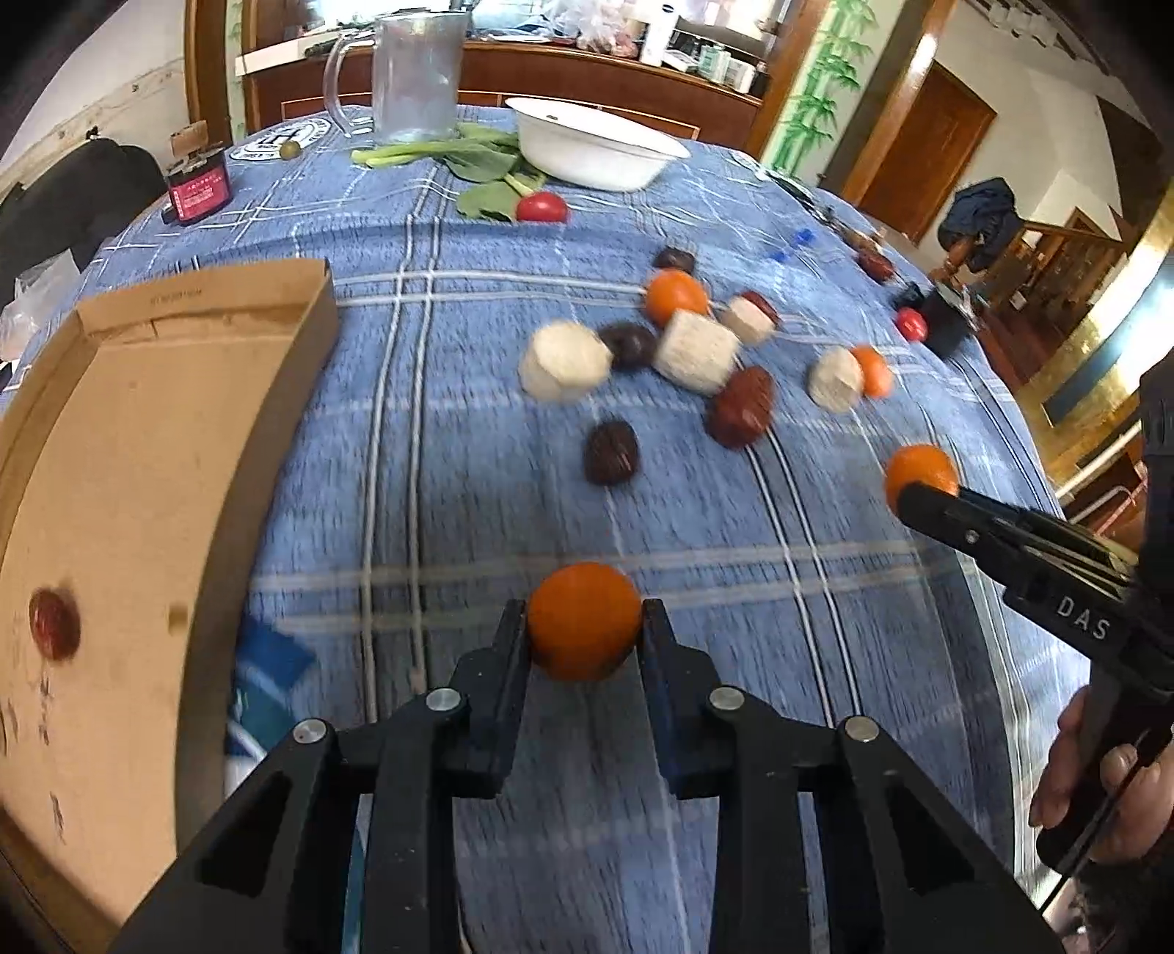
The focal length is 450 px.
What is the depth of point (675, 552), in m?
0.16
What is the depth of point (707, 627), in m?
0.14
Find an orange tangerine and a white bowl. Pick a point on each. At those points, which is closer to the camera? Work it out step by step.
Orange tangerine: at (584, 621), depth ≈ 10.4 cm
White bowl: at (595, 144), depth ≈ 24.6 cm
Compare the depths: 10.4 < 24.6
Closer to the camera: orange tangerine
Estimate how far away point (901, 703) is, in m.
0.14
